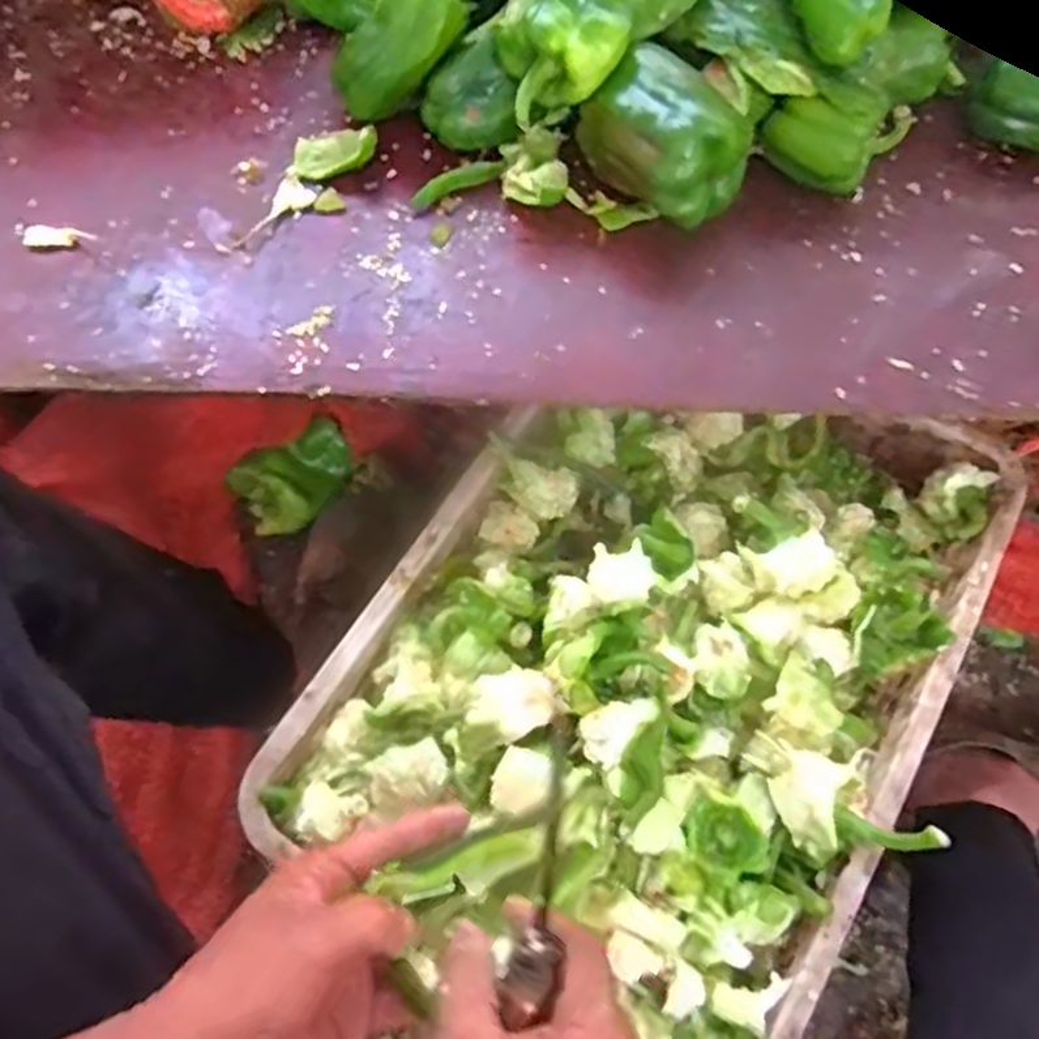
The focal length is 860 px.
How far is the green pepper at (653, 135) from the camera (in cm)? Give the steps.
Edge pixels: (601, 86), (733, 199)
Real size ≈ 12.4 cm
Size in the image = √((733 − 601)² + (199 − 86)²) = 174 px
Depth = focal length × real size ÷ size in the image = 860 × 12.4 ÷ 174 = 61.3 cm
